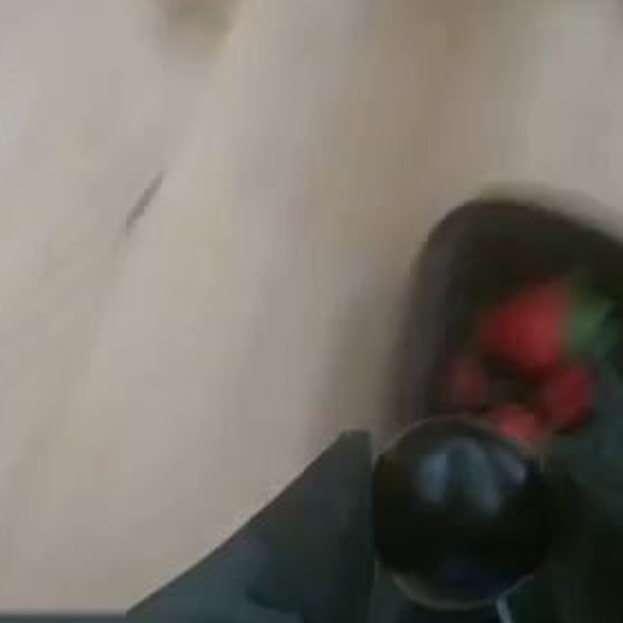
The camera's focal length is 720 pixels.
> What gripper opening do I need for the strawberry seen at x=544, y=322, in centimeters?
The strawberry seen at x=544, y=322: about 3.2 centimeters.
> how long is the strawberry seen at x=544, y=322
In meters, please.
That's around 0.048 meters.
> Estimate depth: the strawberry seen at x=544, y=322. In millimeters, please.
285 millimeters, roughly.
